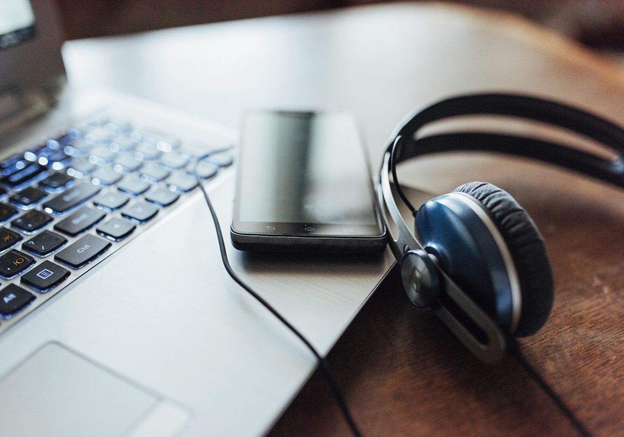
the blue ear cup at (x=490, y=253)–the ctrl key at (x=83, y=251) distance (mm)	174
width of the smartphone at (x=304, y=185) in scene (mm)	83
bigger of the ctrl key at (x=83, y=251) and the headphone ear cup at (x=519, y=253)	headphone ear cup
the keyboard key at (x=71, y=198) overall length (mm)	28
range the headphone ear cup at (x=519, y=253) to the smartphone at (x=304, y=185) (mm)	117
